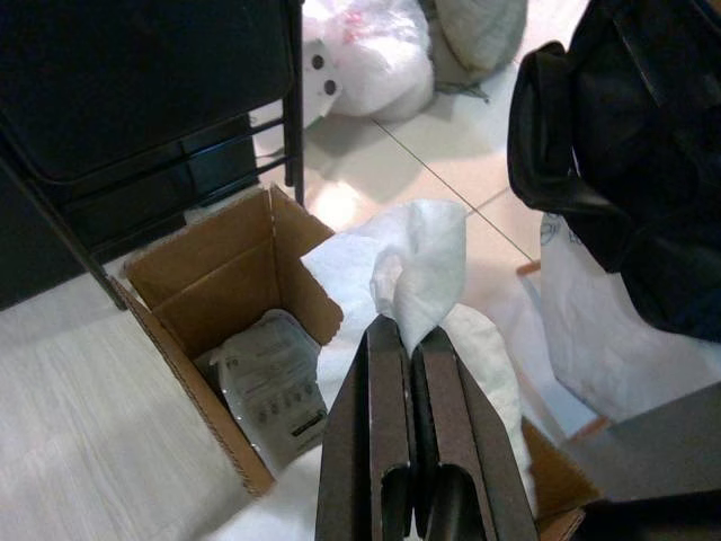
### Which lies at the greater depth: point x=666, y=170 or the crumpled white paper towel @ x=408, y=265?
point x=666, y=170

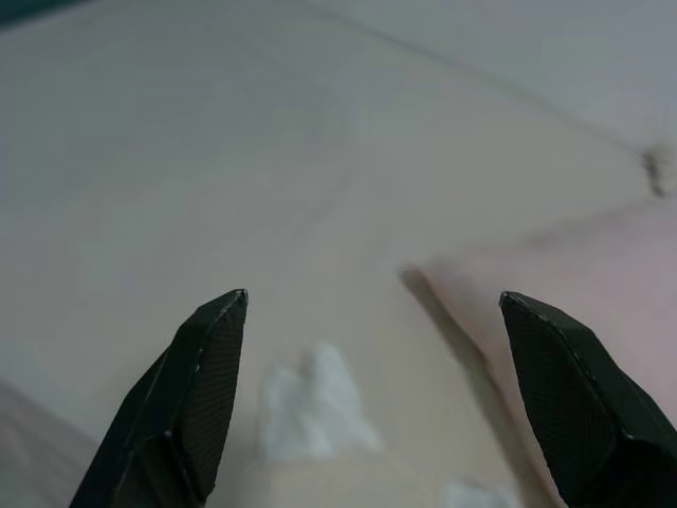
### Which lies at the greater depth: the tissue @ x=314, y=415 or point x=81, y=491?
tissue @ x=314, y=415

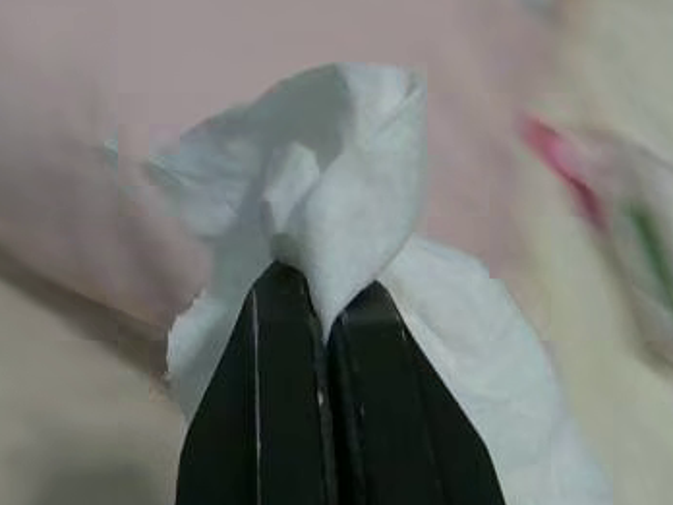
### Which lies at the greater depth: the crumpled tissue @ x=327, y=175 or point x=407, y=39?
point x=407, y=39

